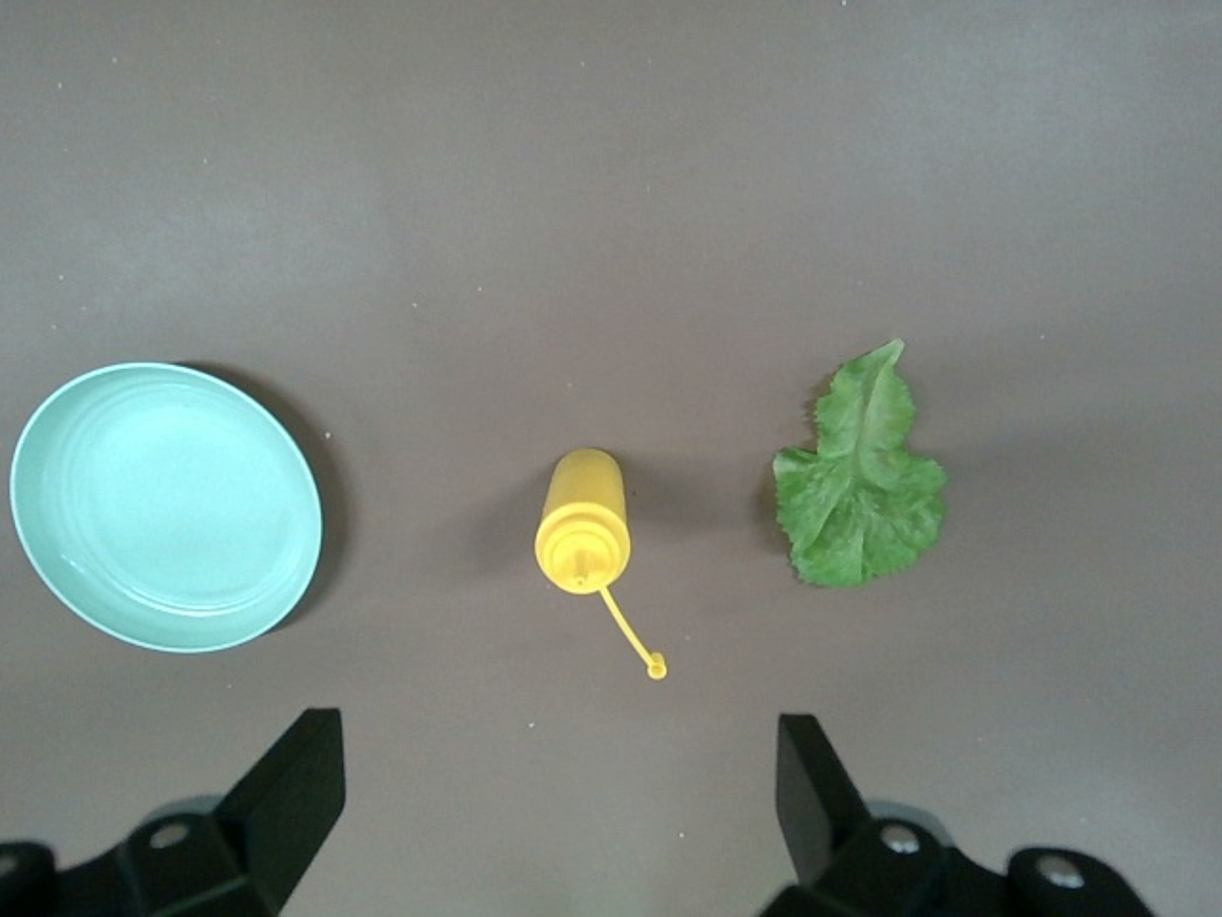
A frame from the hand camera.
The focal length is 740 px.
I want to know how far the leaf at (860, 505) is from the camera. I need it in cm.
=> 50.0
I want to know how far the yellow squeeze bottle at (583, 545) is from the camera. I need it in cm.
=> 35.4
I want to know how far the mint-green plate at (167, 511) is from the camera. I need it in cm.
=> 49.7
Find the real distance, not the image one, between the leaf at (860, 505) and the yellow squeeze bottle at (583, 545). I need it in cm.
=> 23.3
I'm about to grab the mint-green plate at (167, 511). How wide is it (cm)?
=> 19.9
